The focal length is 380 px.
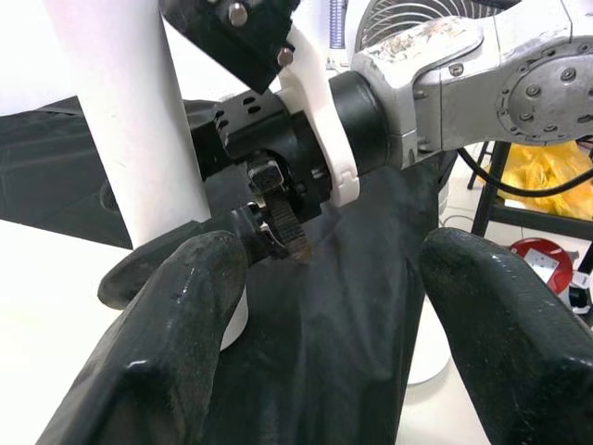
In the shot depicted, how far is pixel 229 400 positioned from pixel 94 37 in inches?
6.56

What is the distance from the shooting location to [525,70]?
157 millimetres

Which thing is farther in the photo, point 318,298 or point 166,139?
point 318,298

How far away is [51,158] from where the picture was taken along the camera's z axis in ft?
1.490

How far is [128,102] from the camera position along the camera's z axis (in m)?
0.142

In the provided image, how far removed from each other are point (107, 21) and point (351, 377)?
18.7 cm

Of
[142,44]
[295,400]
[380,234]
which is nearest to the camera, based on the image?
[142,44]

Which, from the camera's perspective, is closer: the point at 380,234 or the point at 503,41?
the point at 503,41

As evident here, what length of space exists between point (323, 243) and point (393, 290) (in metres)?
0.066

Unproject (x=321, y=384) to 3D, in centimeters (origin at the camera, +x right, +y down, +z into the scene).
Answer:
(1.0, 8.4, 19.1)

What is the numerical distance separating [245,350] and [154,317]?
0.529 ft

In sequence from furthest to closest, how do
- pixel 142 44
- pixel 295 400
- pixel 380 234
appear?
1. pixel 380 234
2. pixel 295 400
3. pixel 142 44

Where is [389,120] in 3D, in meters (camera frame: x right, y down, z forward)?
(0.039, -0.043, 0.166)

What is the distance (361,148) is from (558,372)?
0.415 ft

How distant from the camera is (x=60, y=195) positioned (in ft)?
1.244

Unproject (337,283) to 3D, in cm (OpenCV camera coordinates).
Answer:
(2.4, 4.2, 24.9)

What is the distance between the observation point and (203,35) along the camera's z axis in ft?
0.384

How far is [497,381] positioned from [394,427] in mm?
128

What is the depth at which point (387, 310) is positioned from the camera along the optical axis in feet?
0.753

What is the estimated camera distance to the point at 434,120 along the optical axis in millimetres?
169

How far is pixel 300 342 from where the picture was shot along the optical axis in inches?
8.39

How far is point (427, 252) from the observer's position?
0.097 m

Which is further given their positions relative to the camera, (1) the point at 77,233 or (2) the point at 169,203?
(1) the point at 77,233
